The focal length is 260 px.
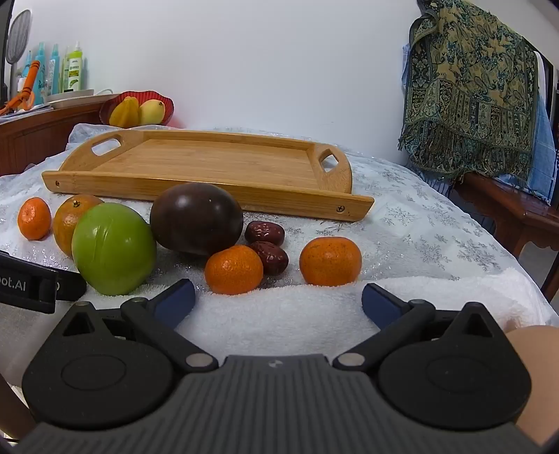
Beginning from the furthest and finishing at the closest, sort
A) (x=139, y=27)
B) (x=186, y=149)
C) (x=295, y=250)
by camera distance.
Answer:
1. (x=139, y=27)
2. (x=186, y=149)
3. (x=295, y=250)

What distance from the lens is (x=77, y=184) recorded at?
8.96 inches

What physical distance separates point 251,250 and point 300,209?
0.295 feet

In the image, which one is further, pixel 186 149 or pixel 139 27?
pixel 139 27

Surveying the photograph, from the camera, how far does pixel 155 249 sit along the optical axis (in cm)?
15.0

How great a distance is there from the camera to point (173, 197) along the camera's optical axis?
0.496ft

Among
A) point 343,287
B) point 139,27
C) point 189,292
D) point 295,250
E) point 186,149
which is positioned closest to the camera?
point 189,292

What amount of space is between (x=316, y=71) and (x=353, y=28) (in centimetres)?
19.6

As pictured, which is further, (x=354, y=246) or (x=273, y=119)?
(x=273, y=119)

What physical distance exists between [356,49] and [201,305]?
821 millimetres

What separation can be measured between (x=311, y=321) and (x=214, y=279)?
61mm

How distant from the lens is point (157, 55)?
0.654 m

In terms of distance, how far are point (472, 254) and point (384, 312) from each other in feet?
0.720

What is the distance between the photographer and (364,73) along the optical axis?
677 mm

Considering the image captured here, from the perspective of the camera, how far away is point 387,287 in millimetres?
148

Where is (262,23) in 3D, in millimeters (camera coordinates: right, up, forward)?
(-44, 604, 615)

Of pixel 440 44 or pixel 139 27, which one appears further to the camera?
pixel 139 27

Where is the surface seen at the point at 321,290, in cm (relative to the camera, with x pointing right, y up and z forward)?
(2.7, -4.1, 15.3)

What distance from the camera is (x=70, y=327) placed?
0.061 m

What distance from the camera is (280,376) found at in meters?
0.053

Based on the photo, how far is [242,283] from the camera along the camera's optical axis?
150 millimetres

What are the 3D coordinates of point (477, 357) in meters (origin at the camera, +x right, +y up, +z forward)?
(0.053, -0.035, 0.046)

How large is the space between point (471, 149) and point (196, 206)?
0.826m
